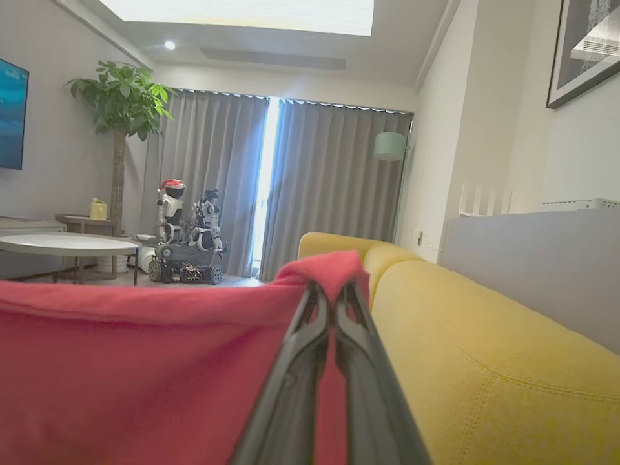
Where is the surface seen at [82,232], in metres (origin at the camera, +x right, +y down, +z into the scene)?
(-1.863, 0.006, 2.693)

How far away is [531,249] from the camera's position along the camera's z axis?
76.8cm

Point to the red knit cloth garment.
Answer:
(77, 374)

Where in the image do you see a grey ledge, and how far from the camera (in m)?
[593,270], 0.539 m

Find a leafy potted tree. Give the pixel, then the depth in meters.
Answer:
(121,96), 3.006 meters

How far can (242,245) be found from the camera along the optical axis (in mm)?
3774

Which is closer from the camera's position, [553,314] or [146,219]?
[553,314]

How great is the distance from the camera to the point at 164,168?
12.795 feet

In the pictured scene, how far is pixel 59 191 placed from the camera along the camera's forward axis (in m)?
2.792

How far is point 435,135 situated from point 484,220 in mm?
1219

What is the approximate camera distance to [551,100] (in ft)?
3.950

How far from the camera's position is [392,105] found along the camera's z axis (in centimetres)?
352.3

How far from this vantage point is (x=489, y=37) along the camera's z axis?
1.576 m

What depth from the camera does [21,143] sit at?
2.407 m

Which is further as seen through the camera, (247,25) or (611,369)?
(247,25)

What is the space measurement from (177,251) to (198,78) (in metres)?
2.032

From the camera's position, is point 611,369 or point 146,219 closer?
point 611,369

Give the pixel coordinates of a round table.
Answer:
(64,245)

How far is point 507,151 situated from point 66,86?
3.345m

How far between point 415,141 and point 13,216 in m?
3.349

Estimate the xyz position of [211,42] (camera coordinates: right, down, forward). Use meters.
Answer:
(-0.995, -1.922, 3.419)
